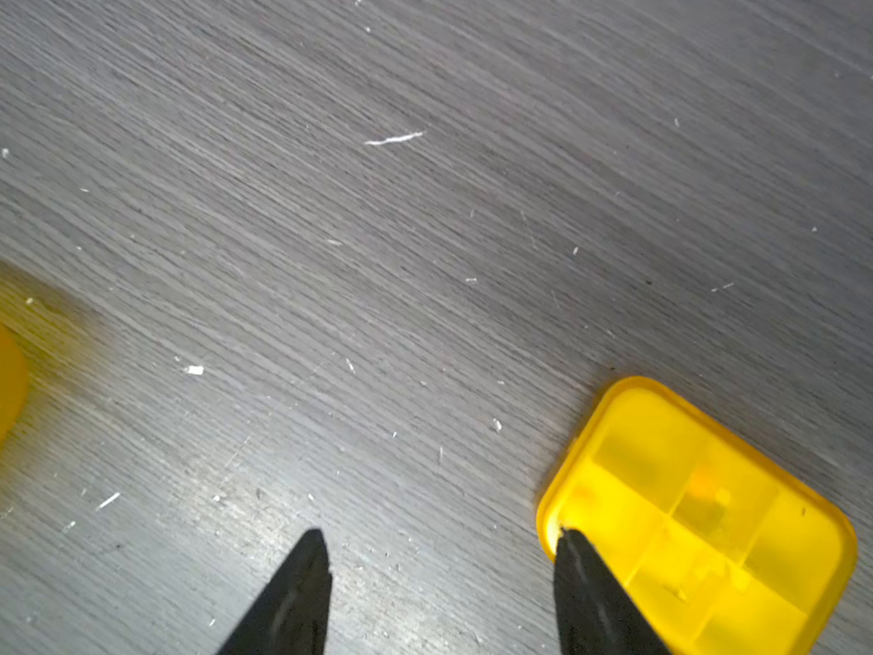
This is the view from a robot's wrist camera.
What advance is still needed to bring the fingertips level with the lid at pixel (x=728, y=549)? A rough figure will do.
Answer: 0.04 metres
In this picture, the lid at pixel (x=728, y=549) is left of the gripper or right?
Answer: Right
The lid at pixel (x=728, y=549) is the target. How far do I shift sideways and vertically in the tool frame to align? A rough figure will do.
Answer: 0.09 metres to the right, 0.06 metres down
